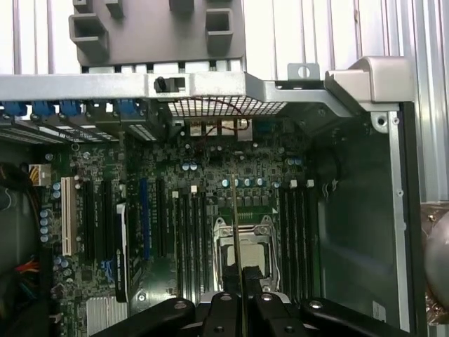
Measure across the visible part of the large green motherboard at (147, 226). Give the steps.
Actual size ~ 31.1 cm
Opposite edges: (44, 244), (311, 200)
Apparent size = sqrt((311 - 44)**2 + (244 - 200)**2) = 271 px
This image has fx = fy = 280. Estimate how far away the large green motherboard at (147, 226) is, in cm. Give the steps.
Distance = focal length * actual size / apparent size = 280 * 31.1 / 271 = 32.1 cm
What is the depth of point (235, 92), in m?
0.181
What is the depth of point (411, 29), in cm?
38.1
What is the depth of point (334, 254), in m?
0.303
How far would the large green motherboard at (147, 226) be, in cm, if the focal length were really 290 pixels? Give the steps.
Distance = focal length * actual size / apparent size = 290 * 31.1 / 271 = 33.3 cm
